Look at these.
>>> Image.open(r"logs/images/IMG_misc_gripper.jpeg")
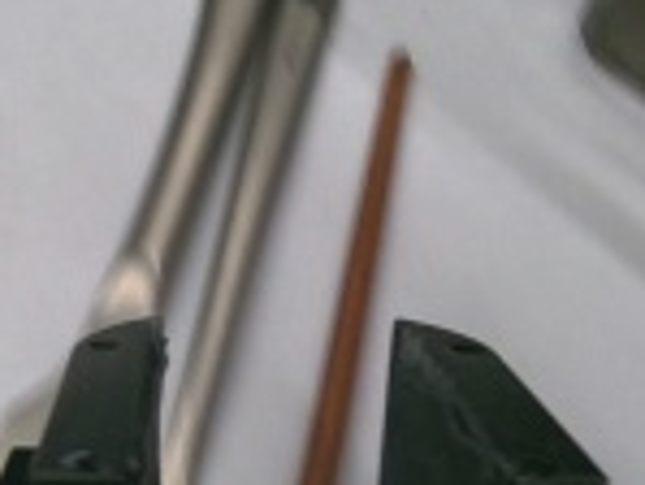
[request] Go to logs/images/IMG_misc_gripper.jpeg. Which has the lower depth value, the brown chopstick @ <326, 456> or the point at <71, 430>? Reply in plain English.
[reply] The point at <71, 430>.
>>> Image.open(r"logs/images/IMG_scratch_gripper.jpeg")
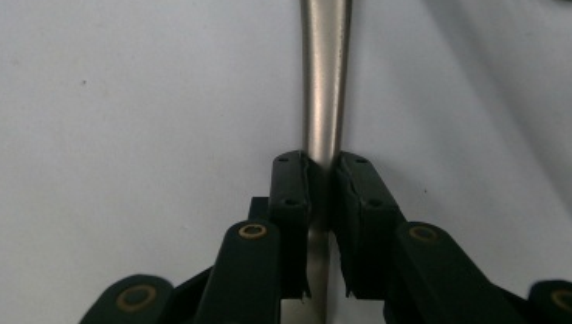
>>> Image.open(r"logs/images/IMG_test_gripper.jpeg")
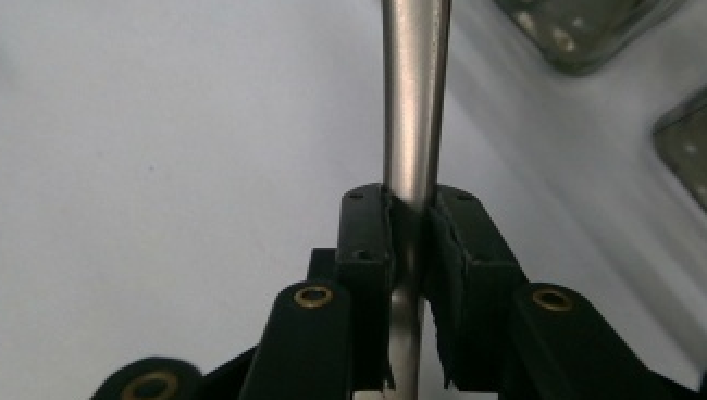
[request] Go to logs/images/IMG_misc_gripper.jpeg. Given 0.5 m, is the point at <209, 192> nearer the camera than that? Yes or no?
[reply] Yes
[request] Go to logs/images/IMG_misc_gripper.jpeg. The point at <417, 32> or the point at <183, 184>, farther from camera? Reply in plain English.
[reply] The point at <417, 32> is further.
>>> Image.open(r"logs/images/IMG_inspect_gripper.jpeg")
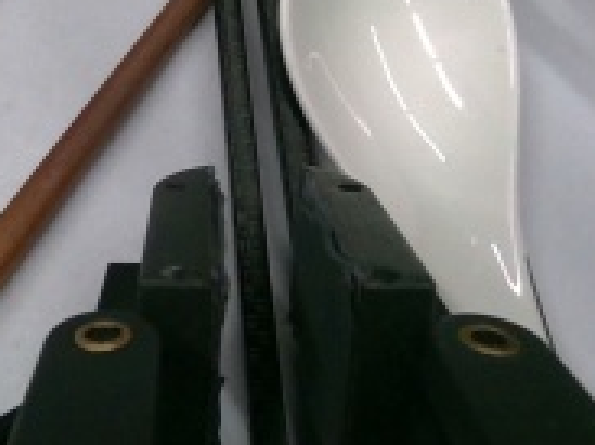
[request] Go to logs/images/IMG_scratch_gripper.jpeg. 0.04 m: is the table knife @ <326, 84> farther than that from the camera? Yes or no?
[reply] Yes
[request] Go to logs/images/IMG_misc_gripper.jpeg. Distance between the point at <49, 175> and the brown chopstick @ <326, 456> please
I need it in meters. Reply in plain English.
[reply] roughly 0.081 m
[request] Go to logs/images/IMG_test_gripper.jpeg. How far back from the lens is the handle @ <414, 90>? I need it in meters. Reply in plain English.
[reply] It's roughly 0.080 m from the lens.
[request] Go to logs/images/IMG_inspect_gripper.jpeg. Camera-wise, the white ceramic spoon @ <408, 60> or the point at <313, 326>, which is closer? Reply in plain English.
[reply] The point at <313, 326>.
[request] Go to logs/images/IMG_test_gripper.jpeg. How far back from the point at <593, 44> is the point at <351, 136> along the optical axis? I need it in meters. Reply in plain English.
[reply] Around 0.031 m deeper.
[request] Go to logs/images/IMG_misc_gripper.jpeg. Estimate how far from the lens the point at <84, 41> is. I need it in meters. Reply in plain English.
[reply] It's about 0.207 m away.
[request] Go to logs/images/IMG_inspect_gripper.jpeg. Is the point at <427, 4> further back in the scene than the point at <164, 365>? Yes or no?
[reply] Yes
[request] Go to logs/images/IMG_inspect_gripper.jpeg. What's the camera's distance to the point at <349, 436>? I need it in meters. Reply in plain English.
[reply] Around 0.076 m.
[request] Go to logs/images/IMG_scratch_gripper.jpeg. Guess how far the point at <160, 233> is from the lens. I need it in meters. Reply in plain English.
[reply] Its depth is about 0.110 m.
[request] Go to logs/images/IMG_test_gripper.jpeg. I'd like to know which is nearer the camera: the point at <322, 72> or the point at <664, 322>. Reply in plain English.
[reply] It's the point at <664, 322>.
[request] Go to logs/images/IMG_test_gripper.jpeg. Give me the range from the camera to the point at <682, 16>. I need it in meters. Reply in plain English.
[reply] Looks like 0.142 m.
